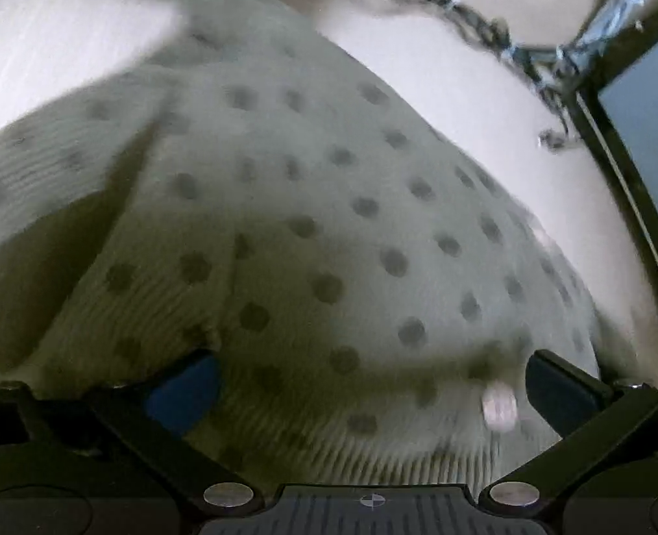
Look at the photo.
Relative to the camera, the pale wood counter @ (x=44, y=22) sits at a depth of 18.3 cm.
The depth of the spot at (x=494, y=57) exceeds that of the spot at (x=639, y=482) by 35.5 cm.
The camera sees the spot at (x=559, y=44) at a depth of 45.2 cm.
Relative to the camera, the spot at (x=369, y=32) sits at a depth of 31.7 cm.
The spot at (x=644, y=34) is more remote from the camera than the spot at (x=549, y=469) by 30.8 cm.
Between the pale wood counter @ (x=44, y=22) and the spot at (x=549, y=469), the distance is 26.1 cm.
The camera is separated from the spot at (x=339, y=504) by 5.9 cm.
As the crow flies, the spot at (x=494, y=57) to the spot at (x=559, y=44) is 12.3 cm.
